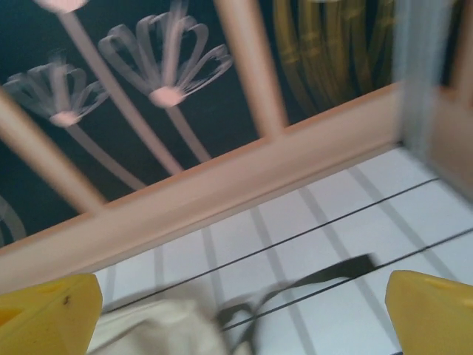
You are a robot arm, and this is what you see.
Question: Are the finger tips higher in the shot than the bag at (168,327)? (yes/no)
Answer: yes

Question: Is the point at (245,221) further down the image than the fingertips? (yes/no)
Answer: no

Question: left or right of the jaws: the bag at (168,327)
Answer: left

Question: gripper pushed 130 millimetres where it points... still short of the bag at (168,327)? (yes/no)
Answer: yes

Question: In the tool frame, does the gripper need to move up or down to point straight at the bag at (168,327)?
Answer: down

